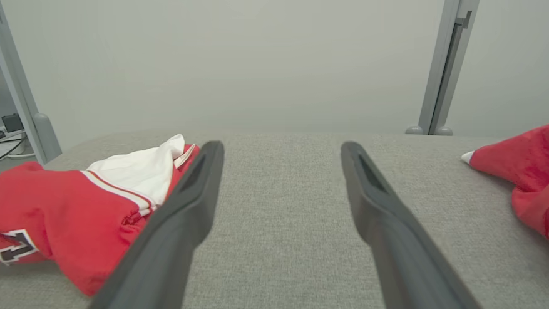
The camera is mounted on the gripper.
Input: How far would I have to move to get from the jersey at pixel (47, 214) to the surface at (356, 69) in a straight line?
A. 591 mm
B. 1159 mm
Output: A
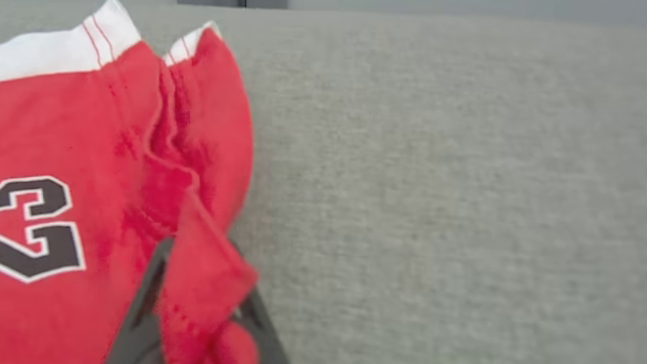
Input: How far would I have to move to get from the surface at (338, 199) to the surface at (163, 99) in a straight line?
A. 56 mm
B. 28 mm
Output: A
